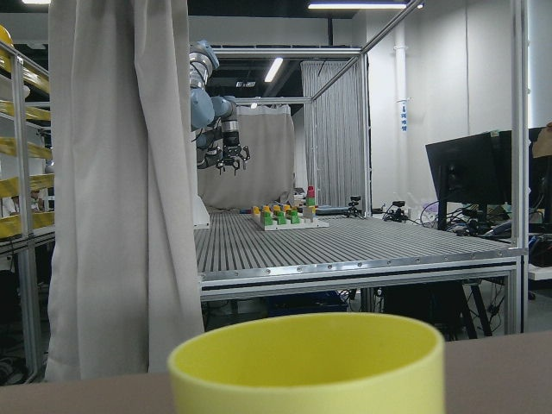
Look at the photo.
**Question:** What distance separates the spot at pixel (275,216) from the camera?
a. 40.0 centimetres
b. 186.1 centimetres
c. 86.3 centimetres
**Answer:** b

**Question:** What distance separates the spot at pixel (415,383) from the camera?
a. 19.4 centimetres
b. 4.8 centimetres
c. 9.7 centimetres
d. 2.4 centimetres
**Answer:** c

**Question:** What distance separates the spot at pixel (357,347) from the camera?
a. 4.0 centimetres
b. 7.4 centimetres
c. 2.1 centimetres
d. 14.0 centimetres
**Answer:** d

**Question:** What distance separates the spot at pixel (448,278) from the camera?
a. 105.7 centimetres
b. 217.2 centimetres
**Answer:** a

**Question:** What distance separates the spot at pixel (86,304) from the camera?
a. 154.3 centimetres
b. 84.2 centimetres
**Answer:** b

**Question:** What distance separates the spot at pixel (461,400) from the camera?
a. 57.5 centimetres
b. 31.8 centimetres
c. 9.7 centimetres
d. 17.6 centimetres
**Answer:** b

